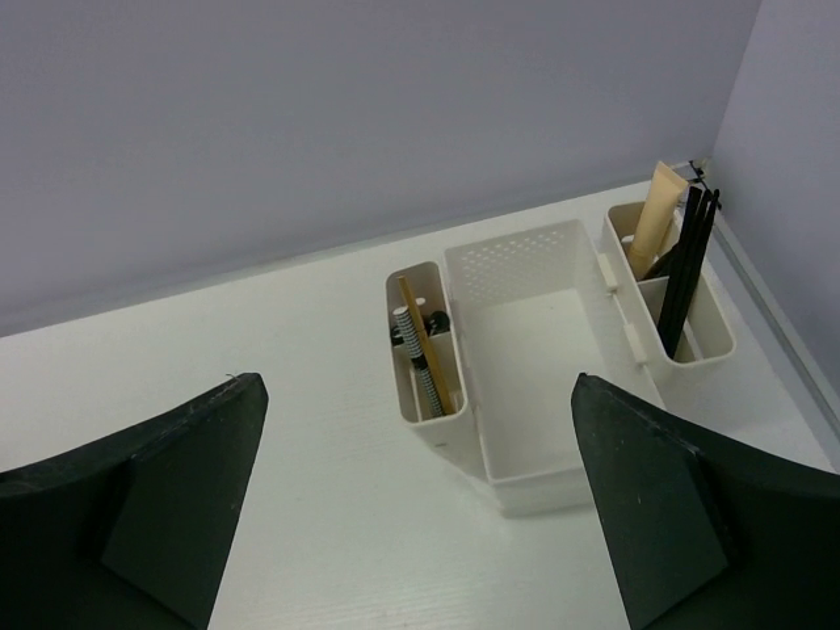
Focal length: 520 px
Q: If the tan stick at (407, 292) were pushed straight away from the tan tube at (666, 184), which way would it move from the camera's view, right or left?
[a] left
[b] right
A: a
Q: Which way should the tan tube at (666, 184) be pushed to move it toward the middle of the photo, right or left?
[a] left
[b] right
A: a
